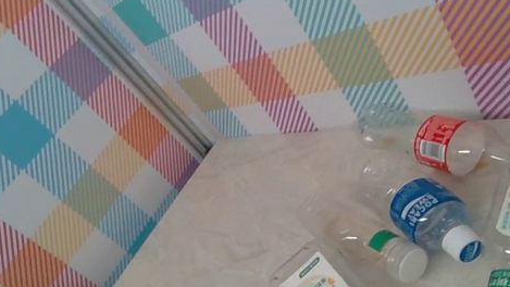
What width must the gripper clear to close on the white cap at x=462, y=245, in mm? Reply in plain English. Probably around 36 millimetres.
To grasp the blue-capped bottle at x=426, y=212, what opening width is needed, in mm? Reply in plain English. My estimate is 61 millimetres.
I'd like to know the distance between the white cap at x=462, y=245 and the white-capped bottle at x=337, y=219. Report lengths in mm. Reply in plain English. That's roughly 193 millimetres.
Depth check: which is nearer the camera, the blue-capped bottle at x=426, y=212 or the white-capped bottle at x=337, y=219? Reply in plain English. Going with the blue-capped bottle.
